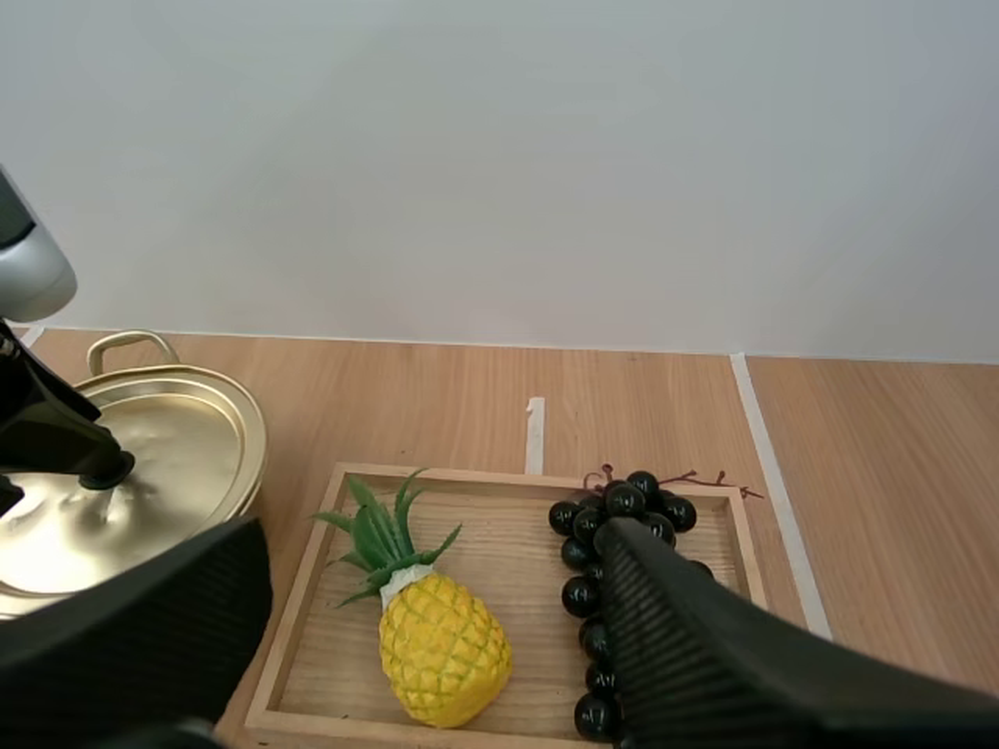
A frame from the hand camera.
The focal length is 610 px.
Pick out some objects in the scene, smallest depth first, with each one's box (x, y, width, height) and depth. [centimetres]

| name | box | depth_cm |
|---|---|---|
| yellow toy pineapple | [317, 471, 195, 256] | 27.0 |
| wooden tray | [247, 465, 519, 284] | 31.6 |
| gold metal pot | [0, 331, 265, 287] | 35.5 |

